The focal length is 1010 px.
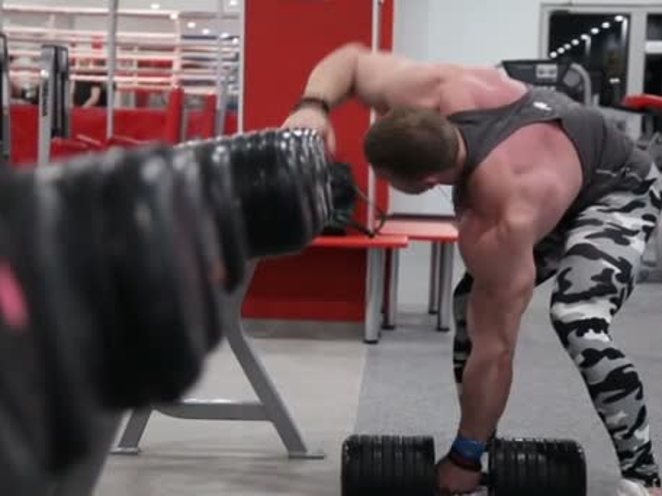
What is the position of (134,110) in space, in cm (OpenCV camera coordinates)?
(-165, -115, 846)

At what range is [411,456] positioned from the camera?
253cm

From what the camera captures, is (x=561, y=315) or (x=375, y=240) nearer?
(x=561, y=315)

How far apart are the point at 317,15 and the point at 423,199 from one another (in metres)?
6.22

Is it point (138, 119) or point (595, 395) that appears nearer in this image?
point (595, 395)

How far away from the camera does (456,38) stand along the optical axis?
11058mm

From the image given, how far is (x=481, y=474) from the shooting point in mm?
2578

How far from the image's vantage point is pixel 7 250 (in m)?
0.59

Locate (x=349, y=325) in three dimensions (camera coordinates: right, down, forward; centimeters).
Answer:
(9, 40, 512)

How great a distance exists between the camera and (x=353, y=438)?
2663 mm

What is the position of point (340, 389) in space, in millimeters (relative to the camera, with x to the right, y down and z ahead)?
(37, 556, 3947)

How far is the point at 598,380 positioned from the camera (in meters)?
2.39

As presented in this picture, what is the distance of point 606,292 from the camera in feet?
7.92

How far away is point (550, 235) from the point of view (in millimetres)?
2606

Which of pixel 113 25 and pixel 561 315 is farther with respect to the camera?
pixel 113 25

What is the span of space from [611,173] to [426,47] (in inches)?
344

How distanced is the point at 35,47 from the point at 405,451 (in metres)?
9.20

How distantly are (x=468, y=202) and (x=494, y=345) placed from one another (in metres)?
0.35

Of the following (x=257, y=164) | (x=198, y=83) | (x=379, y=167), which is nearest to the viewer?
(x=257, y=164)

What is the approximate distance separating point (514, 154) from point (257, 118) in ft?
9.07

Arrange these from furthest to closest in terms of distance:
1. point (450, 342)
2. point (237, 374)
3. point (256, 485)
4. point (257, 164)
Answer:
point (450, 342) → point (237, 374) → point (256, 485) → point (257, 164)

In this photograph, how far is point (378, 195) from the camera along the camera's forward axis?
18.6ft

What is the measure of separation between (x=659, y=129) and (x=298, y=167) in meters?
9.40
